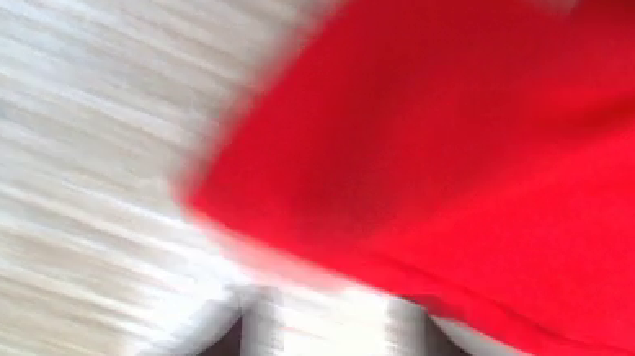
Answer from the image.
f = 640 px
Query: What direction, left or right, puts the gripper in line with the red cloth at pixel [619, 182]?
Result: right
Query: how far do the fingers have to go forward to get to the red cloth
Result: 0.040 meters
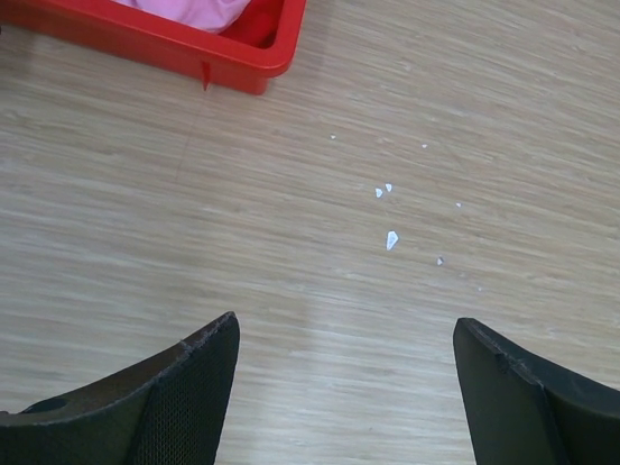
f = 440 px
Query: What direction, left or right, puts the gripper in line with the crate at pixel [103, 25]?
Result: left
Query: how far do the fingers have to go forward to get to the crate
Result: 0.199 meters
